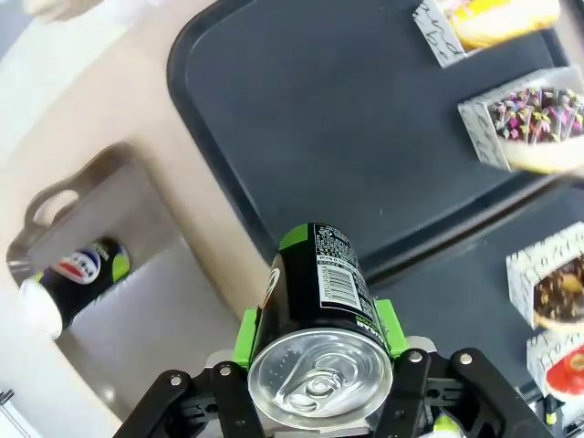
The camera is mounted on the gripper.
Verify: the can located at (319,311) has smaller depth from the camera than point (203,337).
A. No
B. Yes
B

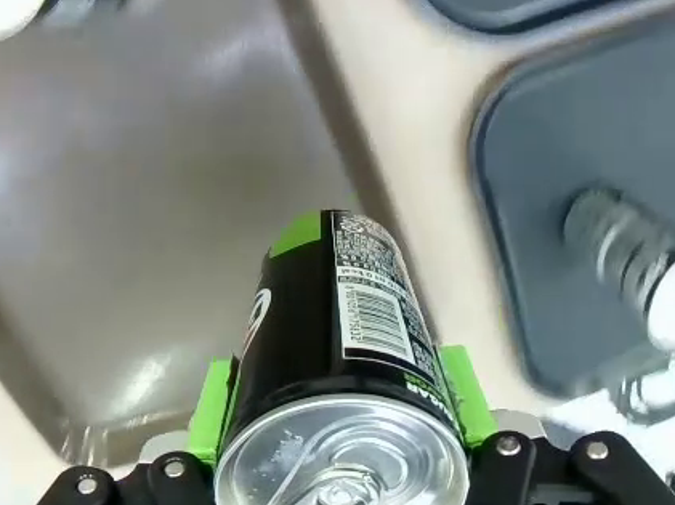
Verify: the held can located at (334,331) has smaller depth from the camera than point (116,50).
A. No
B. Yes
B

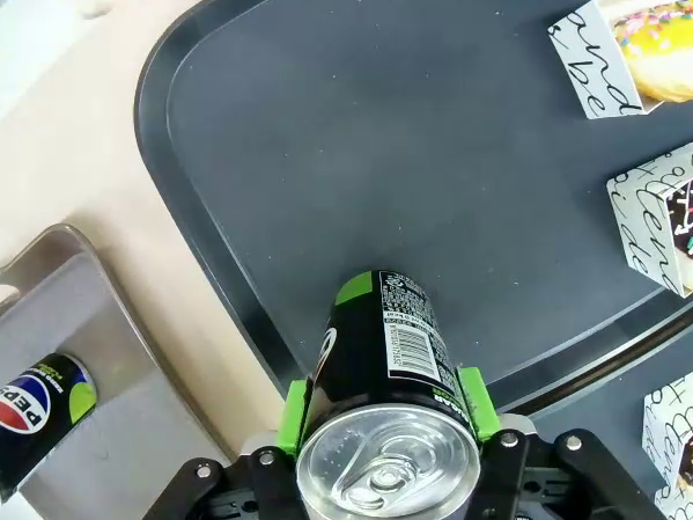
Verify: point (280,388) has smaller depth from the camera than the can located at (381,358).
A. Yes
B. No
B

